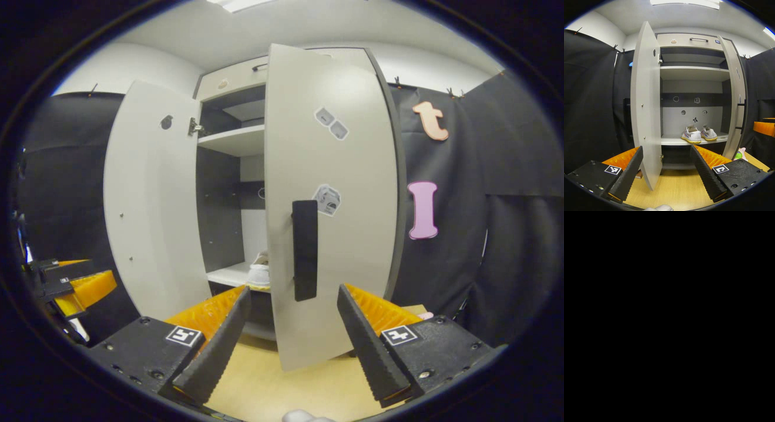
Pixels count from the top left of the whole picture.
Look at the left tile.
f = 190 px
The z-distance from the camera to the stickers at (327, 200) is 11.6 inches.
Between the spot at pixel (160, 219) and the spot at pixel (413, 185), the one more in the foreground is the spot at pixel (160, 219).
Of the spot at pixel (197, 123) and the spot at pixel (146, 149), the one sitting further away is the spot at pixel (197, 123).
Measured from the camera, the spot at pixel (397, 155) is 11.9 inches away.
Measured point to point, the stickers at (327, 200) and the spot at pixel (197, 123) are 17.9 inches apart.
